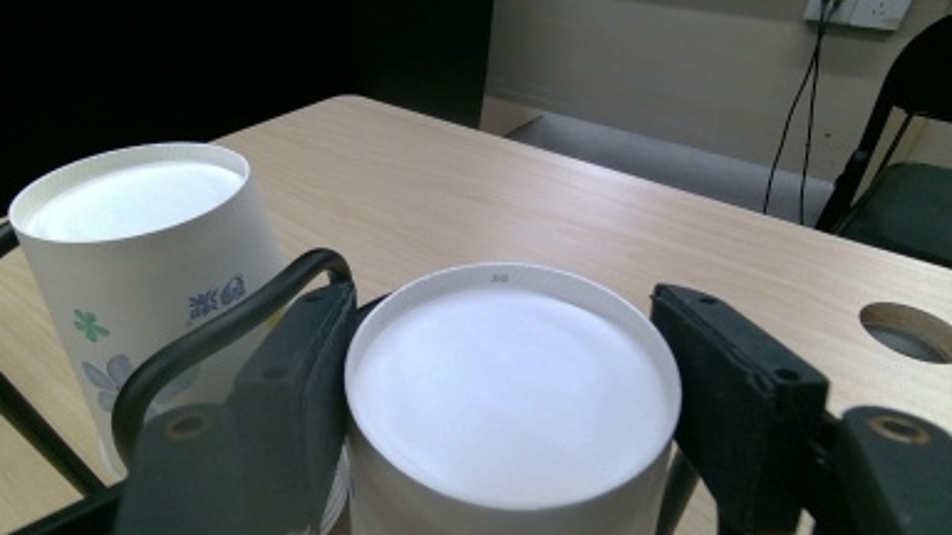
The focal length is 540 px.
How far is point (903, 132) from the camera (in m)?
1.14
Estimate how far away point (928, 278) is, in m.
0.34
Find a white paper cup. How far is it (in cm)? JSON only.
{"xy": [516, 395], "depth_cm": 8.2}
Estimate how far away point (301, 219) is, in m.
0.40
